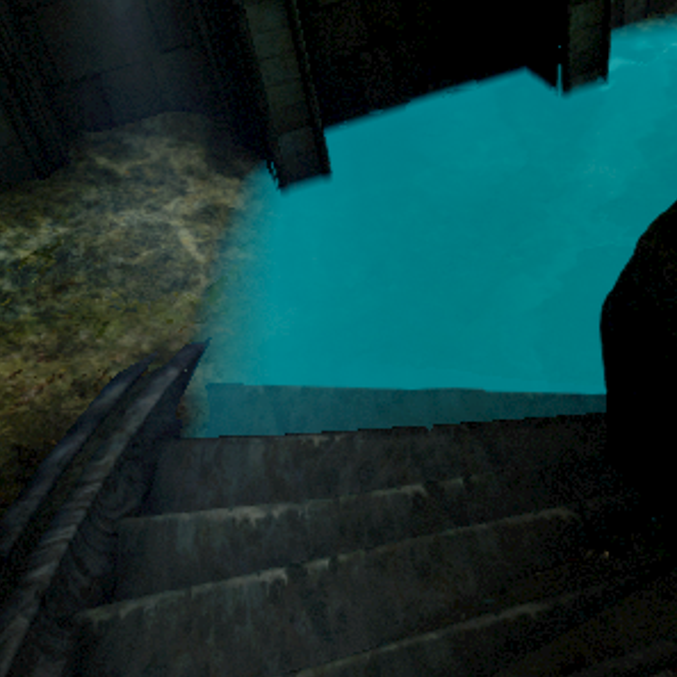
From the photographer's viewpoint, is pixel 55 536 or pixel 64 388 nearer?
pixel 55 536

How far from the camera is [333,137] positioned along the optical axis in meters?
8.33

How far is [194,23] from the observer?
7225 millimetres

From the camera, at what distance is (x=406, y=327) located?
6405mm

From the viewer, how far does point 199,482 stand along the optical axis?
15.7ft

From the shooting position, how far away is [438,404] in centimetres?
523

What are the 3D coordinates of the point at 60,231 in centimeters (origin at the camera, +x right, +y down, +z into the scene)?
(-263, -102, 671)

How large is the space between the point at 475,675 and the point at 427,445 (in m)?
1.87

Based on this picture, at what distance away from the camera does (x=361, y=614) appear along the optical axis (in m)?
3.45

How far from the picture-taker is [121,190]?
718cm

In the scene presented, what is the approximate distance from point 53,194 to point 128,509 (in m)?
3.86

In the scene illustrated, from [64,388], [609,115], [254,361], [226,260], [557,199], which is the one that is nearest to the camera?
[64,388]

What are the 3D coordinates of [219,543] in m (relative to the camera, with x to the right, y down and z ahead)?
(-0.64, 1.04, 4.13)

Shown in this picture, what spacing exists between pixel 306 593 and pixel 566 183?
5444 millimetres

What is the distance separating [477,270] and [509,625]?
4308 mm

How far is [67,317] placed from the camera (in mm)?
5987

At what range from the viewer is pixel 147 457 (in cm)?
494

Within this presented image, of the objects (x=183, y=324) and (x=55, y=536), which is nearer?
(x=55, y=536)

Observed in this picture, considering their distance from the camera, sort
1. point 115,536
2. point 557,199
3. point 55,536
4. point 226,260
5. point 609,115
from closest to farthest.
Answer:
point 55,536, point 115,536, point 226,260, point 557,199, point 609,115

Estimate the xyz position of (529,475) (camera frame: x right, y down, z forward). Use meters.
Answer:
(1.01, 0.69, 4.14)

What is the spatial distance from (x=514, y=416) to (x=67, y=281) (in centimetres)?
385

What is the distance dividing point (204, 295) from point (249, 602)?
332cm
